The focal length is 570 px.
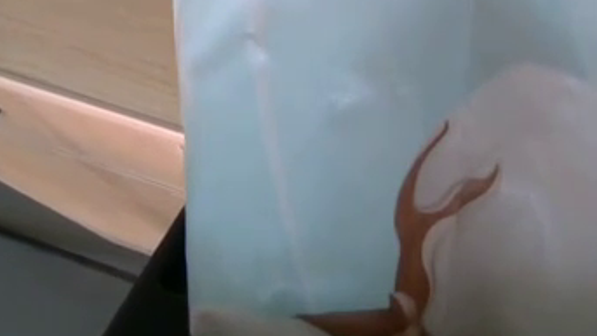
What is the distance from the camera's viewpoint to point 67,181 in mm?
591

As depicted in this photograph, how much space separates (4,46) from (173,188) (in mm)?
153

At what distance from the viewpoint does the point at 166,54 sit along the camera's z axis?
331mm

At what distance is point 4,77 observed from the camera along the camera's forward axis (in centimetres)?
33.6

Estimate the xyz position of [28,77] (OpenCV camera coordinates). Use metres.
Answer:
(-0.148, -0.051, 0.334)

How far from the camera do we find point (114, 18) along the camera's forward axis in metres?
0.342

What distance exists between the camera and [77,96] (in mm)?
328

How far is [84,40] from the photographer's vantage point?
0.339m

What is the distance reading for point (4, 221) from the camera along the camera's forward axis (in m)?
1.279

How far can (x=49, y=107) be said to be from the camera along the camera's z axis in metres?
0.347

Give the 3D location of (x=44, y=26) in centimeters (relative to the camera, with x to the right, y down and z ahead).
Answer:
(-14.4, -8.2, 34.5)

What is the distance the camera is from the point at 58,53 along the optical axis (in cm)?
33.8

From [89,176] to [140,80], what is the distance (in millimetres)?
220

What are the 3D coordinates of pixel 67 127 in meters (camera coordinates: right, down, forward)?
(-0.144, -0.026, 0.380)
